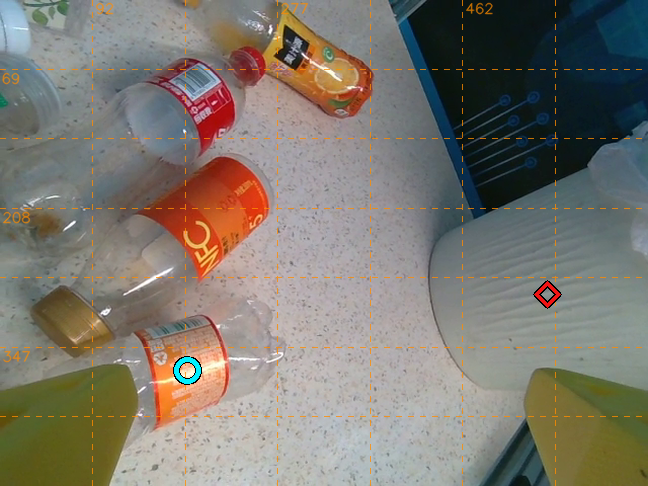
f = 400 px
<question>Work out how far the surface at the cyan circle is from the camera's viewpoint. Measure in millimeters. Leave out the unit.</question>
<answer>207</answer>
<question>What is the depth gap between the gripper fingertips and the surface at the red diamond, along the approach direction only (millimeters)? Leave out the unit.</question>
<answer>247</answer>
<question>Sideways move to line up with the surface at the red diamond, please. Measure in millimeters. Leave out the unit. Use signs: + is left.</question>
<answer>-208</answer>
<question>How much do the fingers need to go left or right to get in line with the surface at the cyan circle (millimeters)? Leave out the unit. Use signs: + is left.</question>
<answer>75</answer>
